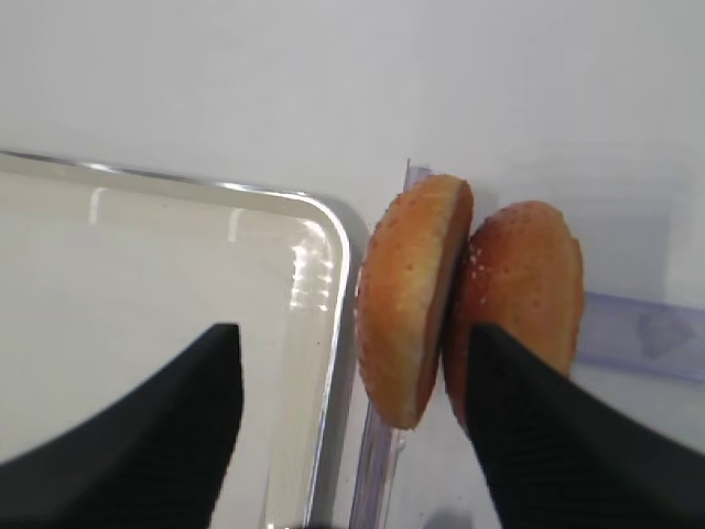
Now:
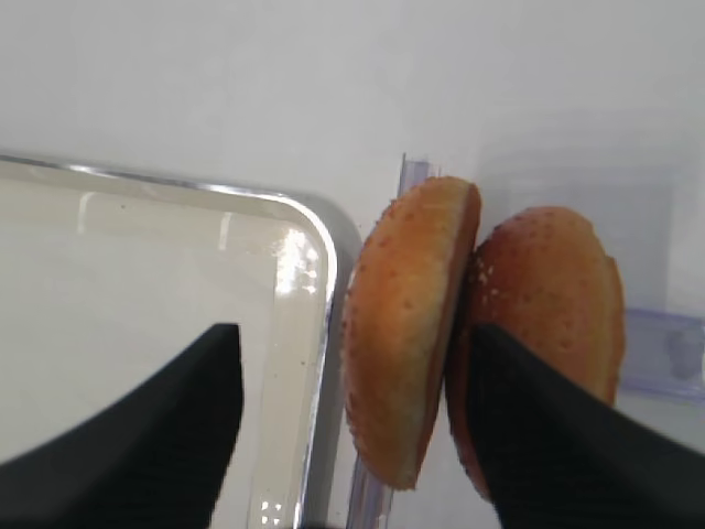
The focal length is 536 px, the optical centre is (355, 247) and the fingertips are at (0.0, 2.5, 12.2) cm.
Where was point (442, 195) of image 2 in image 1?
[438, 187]
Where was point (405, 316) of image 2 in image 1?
[408, 277]
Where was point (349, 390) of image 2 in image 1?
[362, 340]
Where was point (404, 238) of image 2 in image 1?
[408, 219]
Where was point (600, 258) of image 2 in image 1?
[567, 239]
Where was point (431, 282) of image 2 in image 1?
[428, 252]
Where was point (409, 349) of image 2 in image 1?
[410, 304]
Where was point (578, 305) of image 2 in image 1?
[546, 275]
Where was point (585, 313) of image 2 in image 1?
[552, 281]
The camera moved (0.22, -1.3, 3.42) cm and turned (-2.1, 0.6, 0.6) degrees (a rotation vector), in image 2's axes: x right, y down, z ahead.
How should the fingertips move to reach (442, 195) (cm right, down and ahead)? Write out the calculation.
Match in image 1: (438, 187)
Lens distortion: small
Without the rotation = (438, 187) rotated by (2.1, -0.6, -0.6) degrees = (432, 166)
Shift in y = 166 - 195 = -29 px
Pixels from centre = 166 - 247 = -81 px
Depth = (focal length · move down - pixels from centre · move ahead) / shift = (536 · (-1.3) - (-81) · 3.42) / (-29) = (-696.8 - (-277.02)) / (-29) = -419.78 / (-29) = 14.5 cm
Right of the camera = (x - centre x) · depth / focal length = (442 - 355) · 14.5 / 536 = 2.4 cm
Down from the camera = (y - centre y) · depth / focal length = (195 - 247) · 14.5 / 536 = -1.4 cm
Offset = (right, down, depth) - fingertips = (2.4, -1.4, 14.5) - (0.0, 2.5, 12.2) = (2.4, -3.9, 2.3) cm
Between the fingers? no
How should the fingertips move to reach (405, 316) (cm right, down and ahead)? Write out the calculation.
Match in image 1: (408, 277)
Lens distortion: small
Without the rotation = (408, 277) rotated by (2.1, -0.6, -0.6) degrees = (402, 257)
Shift in y = 257 - 316 = -59 px
Pixels from centre = 257 - 247 = 10 px
Depth = (focal length · move down - pixels from centre · move ahead) / shift = (536 · (-1.3) - 10 · 3.42) / (-59) = (-696.8 - 34.2) / (-59) = -731 / (-59) = 12.4 cm
Right of the camera = (x - centre x) · depth / focal length = (405 - 355) · 12.4 / 536 = 1.2 cm
Down from the camera = (y - centre y) · depth / focal length = (316 - 247) · 12.4 / 536 = 1.6 cm
Offset = (right, down, depth) - fingertips = (1.2, 1.6, 12.4) - (0.0, 2.5, 12.2) = (1.2, -0.9, 0.2) cm
Between the fingers? yes
